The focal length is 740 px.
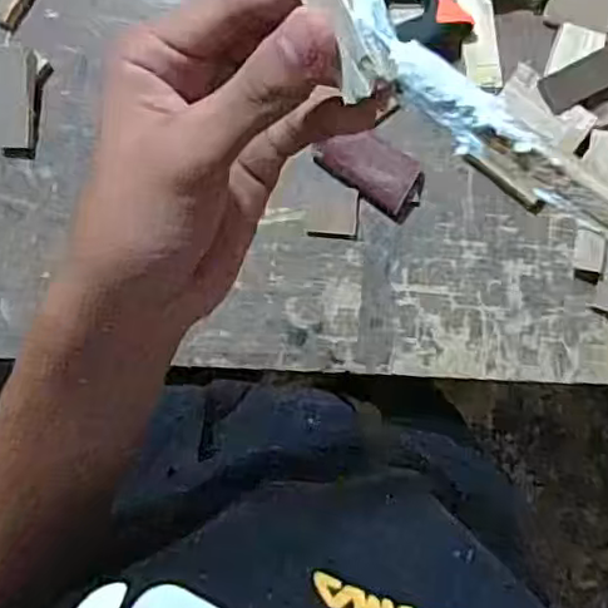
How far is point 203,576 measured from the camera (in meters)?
0.30

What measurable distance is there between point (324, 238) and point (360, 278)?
0.167 feet

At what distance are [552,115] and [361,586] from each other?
0.50 m

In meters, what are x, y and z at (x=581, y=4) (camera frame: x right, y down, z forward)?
(0.267, -0.288, 0.670)

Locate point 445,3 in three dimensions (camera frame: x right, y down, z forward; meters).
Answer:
(0.134, -0.284, 0.658)

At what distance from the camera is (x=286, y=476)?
0.41m

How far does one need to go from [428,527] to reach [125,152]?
0.839 ft

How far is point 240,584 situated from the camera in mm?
306

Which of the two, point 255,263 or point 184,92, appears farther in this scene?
point 255,263

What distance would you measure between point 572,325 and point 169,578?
50.4 centimetres

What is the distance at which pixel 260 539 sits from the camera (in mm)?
338

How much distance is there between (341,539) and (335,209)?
0.39 meters

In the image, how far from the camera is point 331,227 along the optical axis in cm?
69.7

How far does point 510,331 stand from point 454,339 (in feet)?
0.17

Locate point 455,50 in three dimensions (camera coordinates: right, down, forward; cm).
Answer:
(14.3, -23.7, 66.1)

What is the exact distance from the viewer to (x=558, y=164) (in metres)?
0.20

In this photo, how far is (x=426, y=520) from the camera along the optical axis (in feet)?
1.29

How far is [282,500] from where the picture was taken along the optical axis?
1.240ft

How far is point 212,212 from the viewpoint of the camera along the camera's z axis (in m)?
0.24
